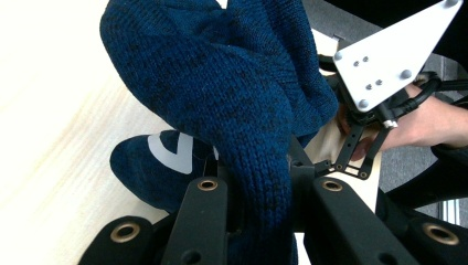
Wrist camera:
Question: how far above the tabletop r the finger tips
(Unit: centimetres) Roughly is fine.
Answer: The drop is 15 cm.

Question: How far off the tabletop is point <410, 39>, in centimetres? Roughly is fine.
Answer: Its height is 15 cm.

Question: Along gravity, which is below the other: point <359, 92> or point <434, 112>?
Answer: It's point <434, 112>.

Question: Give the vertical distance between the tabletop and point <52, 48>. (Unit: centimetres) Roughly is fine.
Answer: It's 0 cm up.

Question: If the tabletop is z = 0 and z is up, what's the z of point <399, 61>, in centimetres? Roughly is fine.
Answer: It's 14 cm up.

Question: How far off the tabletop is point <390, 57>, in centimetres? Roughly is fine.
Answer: Its height is 13 cm.

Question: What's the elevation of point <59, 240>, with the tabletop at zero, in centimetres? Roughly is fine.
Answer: Its height is 0 cm.

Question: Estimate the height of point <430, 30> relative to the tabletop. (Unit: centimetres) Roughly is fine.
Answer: It's 16 cm up.

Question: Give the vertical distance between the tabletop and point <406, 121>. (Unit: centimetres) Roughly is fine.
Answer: Its height is 7 cm.

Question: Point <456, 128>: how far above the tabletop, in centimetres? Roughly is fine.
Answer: It's 7 cm up.

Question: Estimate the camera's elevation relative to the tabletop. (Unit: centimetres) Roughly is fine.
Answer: It's 25 cm up.

